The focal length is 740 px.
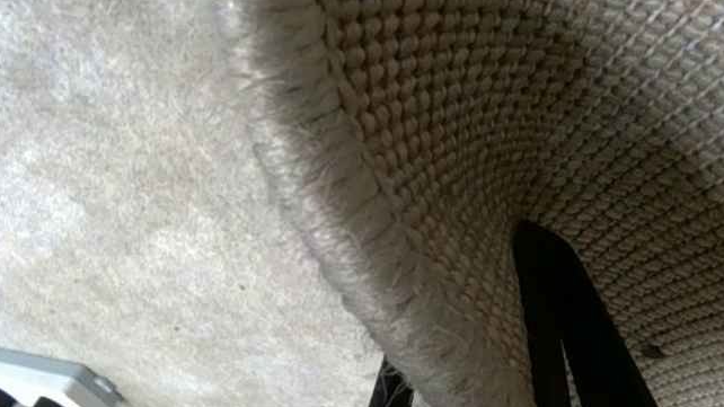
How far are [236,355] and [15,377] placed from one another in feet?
0.99

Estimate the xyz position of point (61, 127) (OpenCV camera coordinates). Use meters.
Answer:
(-0.137, -0.033, 0.349)

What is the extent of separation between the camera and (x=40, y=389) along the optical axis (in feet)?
2.14

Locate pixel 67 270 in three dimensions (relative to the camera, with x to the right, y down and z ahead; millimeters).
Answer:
(-190, 44, 483)

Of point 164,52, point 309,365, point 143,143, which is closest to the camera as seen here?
point 164,52

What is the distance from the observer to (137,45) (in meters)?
0.28

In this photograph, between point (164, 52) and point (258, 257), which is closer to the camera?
point (164, 52)

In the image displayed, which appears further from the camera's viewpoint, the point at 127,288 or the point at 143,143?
the point at 127,288

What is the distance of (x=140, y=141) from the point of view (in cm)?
33.0

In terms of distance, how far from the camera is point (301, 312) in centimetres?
39.3

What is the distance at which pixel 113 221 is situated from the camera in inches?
15.79

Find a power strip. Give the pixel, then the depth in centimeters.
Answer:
(34, 382), 65.4 centimeters

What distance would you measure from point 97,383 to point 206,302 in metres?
0.28

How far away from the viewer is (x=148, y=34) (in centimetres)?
27.3

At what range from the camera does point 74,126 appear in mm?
345

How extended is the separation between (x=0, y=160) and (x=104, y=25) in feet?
0.52

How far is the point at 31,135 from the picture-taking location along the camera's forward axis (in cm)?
36.6

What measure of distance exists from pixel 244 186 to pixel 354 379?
167 mm
